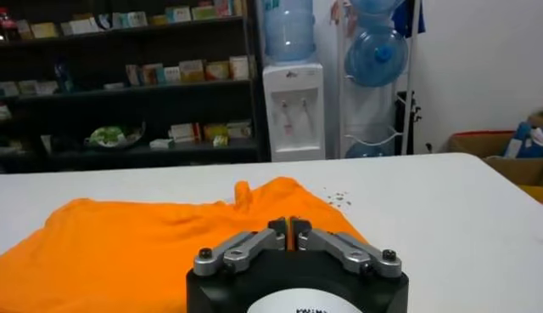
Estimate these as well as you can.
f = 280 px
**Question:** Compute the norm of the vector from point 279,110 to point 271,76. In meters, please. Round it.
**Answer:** 0.2

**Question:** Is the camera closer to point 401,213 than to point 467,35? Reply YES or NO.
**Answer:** YES.

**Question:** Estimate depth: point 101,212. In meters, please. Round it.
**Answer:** 0.5

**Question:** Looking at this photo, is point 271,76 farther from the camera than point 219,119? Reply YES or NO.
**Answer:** NO.

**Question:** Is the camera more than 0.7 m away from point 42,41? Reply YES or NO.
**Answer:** YES.

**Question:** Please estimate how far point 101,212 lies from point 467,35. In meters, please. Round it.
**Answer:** 1.9

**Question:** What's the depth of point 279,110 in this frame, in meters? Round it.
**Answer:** 1.4

